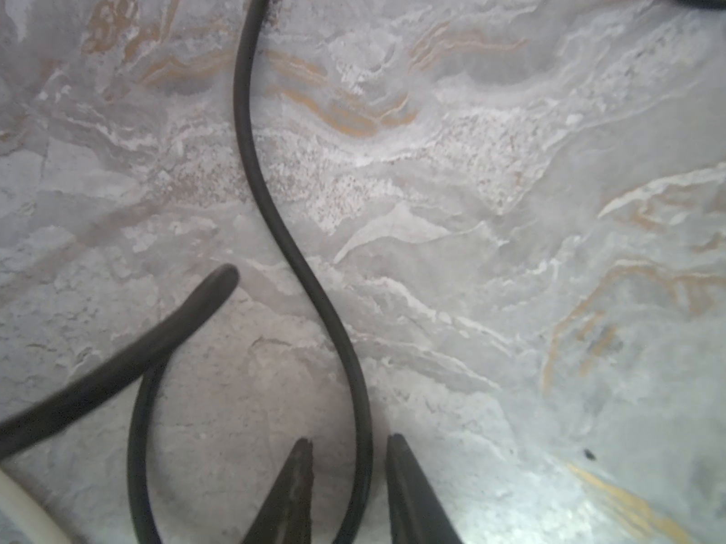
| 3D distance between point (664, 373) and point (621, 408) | 16 mm. |
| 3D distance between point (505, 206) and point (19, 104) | 175 mm. |
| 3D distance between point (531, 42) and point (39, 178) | 175 mm. |
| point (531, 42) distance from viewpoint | 104 mm. |
